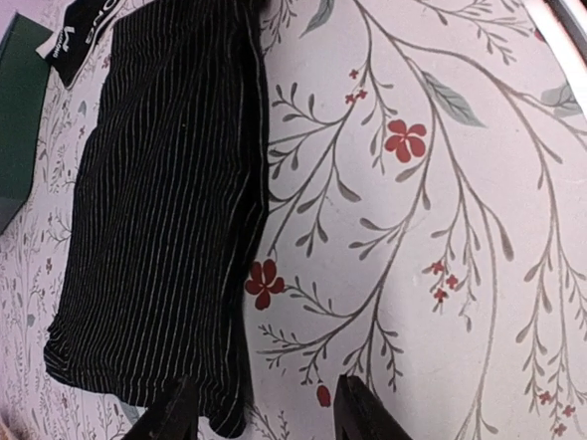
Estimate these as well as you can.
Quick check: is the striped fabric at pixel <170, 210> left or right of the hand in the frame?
Left.
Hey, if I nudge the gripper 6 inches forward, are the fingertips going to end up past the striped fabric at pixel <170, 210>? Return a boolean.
True
